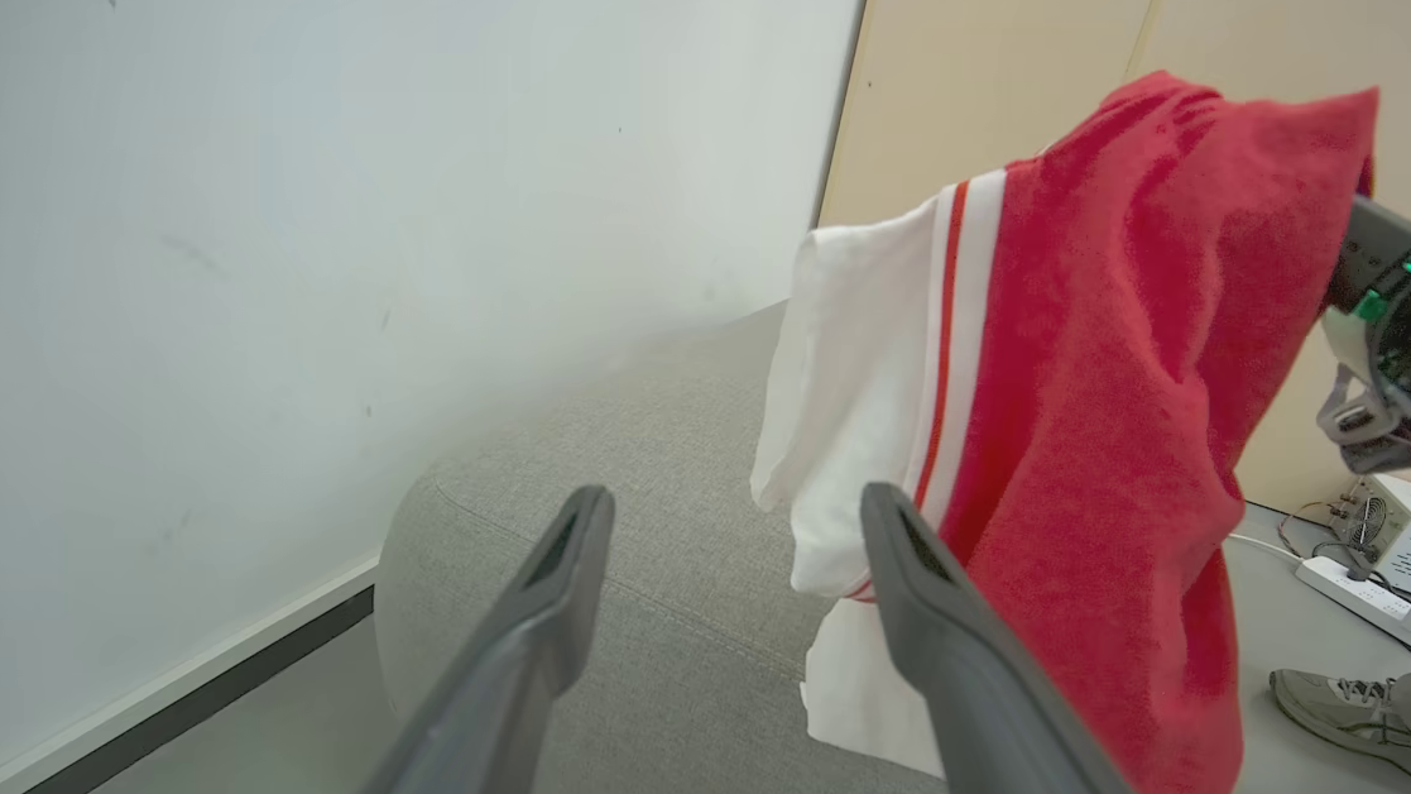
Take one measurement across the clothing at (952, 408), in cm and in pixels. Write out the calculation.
Real size ≈ 13.7 cm
Edges: (772, 369), (1231, 469)
Size in the image = √((1231 - 772)² + (469 - 369)²) = 470 px
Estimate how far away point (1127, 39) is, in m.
1.135
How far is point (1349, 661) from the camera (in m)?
0.946
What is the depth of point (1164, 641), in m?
0.158
